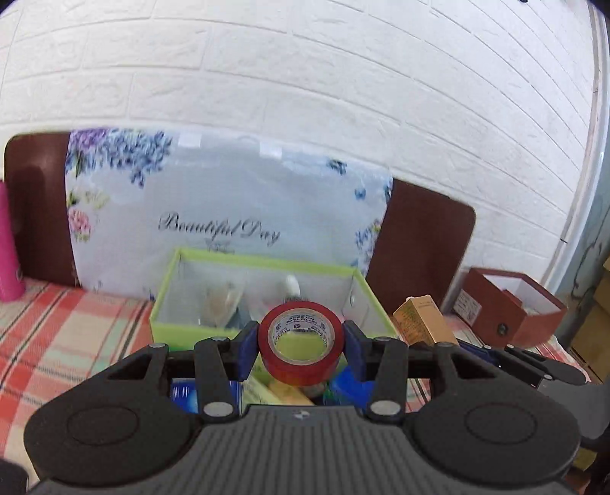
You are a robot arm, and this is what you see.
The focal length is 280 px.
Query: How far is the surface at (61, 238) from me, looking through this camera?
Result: approximately 12.9 in
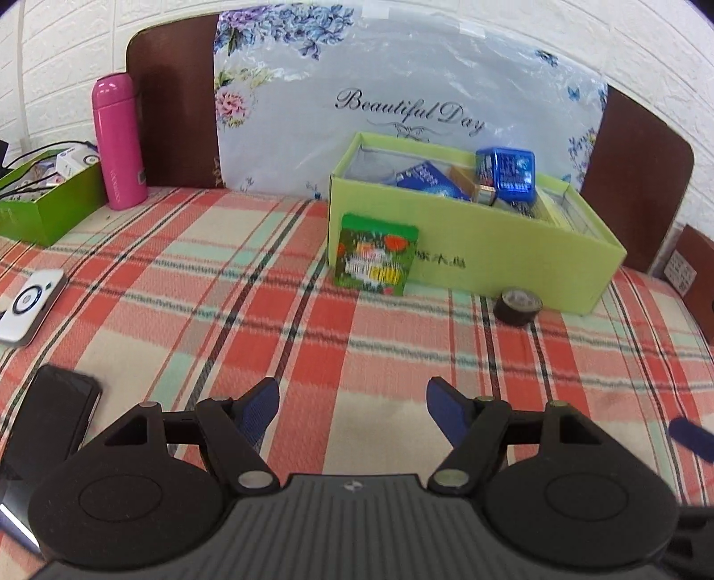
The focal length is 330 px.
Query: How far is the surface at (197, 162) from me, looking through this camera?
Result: approximately 15.8 in
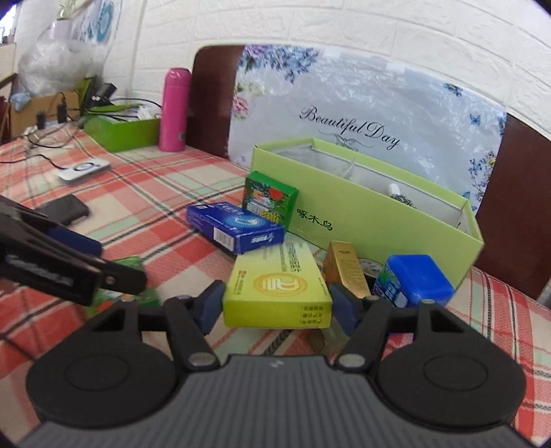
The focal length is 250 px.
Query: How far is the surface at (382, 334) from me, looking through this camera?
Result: approximately 2.7 in
